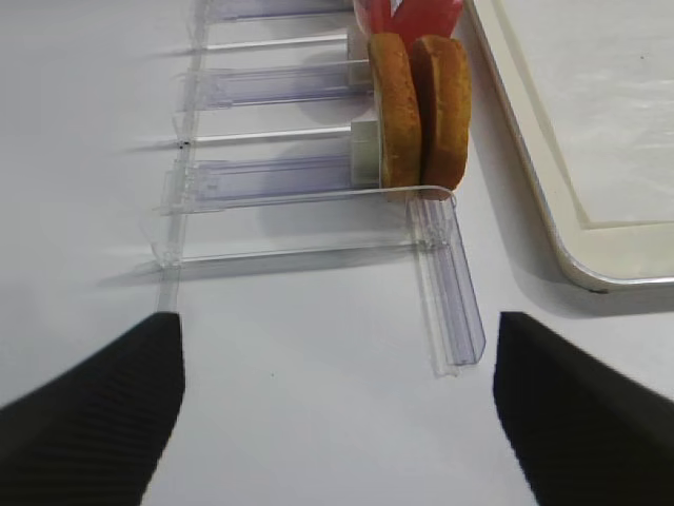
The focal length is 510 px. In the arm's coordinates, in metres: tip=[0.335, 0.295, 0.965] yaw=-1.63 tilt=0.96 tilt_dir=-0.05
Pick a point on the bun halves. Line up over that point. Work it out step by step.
Bun halves: at (422, 112)
Where the gripper would land: (347, 467)
Offset right in the image ≈ 0.045 m
Offset up in the image ≈ 0.164 m
Image right, in the arm's axes = (cos(yaw), sin(yaw)) = (cos(-1.63), sin(-1.63)) = (-0.059, -0.998)
Image up, in the arm's axes = (-sin(yaw), cos(yaw)) = (0.998, -0.059)
Move = offset right · image right + offset up · image up = 0.045 · (-0.059, -0.998) + 0.164 · (0.998, -0.059) = (0.161, -0.055) m
Goal = tip + move = (0.335, 0.295) + (0.161, -0.055) = (0.496, 0.240) m
Distance to move = √(0.161² + (-0.055)²) = 0.170 m
Lined up before moving (within 0.02 m)? 0.170 ≥ 0.02, so no
